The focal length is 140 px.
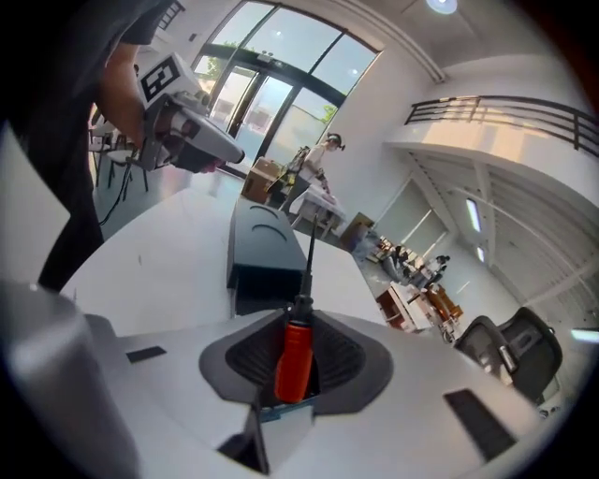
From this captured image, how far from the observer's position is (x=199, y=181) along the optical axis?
203.2cm

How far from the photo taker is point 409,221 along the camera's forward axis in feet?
12.432

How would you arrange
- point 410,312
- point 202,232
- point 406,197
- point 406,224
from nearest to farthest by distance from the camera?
point 202,232 → point 410,312 → point 406,197 → point 406,224

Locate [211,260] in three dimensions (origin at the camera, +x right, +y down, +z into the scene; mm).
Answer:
(-185, 45, 263)

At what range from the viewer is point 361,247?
11.490 feet

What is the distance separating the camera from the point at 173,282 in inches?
7.30

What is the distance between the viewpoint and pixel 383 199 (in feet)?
10.859

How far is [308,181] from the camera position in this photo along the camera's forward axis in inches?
75.69

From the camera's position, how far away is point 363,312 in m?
0.378

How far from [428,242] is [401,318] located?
466.8 centimetres

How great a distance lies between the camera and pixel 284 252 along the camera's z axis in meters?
0.295

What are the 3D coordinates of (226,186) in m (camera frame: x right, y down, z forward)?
(-1.394, -0.988, 2.387)

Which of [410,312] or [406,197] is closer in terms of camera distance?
[410,312]

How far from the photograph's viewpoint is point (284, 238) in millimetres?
336

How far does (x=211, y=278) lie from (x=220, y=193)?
2.382 m

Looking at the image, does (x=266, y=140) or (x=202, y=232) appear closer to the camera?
(x=202, y=232)

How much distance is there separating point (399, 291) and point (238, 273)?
1814mm

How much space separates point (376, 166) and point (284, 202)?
2406mm

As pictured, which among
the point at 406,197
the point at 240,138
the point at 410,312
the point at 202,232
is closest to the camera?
the point at 202,232

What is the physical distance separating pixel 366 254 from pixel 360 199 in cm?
147.5

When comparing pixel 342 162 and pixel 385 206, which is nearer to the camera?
pixel 342 162

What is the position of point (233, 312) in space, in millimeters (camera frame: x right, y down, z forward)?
(-109, 120, 200)

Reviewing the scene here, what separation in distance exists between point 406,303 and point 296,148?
3438mm
